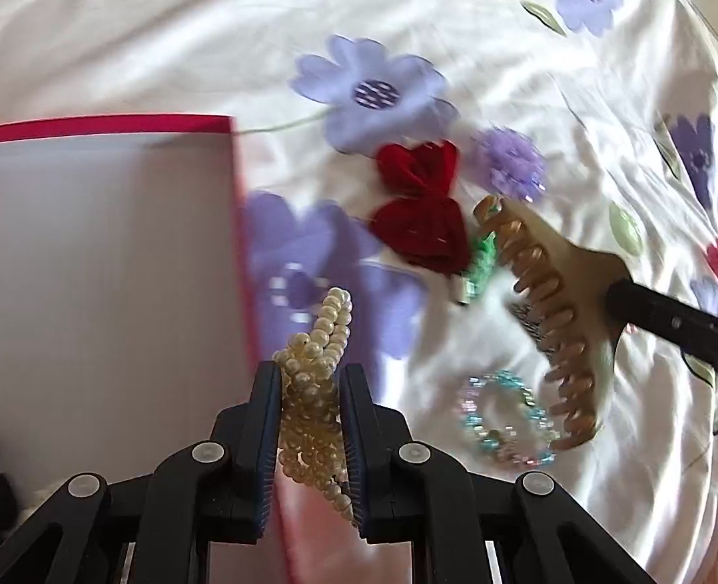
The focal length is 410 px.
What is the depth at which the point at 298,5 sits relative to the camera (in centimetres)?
33.9

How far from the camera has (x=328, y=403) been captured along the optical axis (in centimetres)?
12.7

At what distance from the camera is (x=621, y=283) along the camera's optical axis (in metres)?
0.168

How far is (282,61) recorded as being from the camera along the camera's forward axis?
12.85 inches

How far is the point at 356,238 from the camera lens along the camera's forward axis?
27.5cm

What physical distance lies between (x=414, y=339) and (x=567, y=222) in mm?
214

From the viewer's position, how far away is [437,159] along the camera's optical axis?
318 mm

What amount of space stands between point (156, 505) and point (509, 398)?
22.0cm

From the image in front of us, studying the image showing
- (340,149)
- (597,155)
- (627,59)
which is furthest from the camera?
(627,59)

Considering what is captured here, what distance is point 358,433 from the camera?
9.1 centimetres

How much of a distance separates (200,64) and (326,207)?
0.170 m

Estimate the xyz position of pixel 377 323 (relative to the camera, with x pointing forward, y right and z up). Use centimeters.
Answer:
(23.1, 1.0, -1.8)

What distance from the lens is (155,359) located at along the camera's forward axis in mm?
181

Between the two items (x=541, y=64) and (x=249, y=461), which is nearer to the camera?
(x=249, y=461)

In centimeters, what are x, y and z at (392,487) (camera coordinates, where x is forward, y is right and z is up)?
(7.7, 0.8, -3.9)

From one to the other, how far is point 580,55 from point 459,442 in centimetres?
63.2

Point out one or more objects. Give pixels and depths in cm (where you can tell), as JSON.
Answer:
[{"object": "purple flower clip", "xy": [511, 163], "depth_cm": 32.6}, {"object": "green clip", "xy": [481, 263], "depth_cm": 26.2}, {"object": "pastel bead bracelet", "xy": [508, 423]}, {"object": "pink-rimmed white box", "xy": [62, 259], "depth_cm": 18.8}, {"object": "red velvet bow", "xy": [421, 206], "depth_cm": 29.4}]

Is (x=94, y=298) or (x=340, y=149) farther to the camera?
(x=340, y=149)
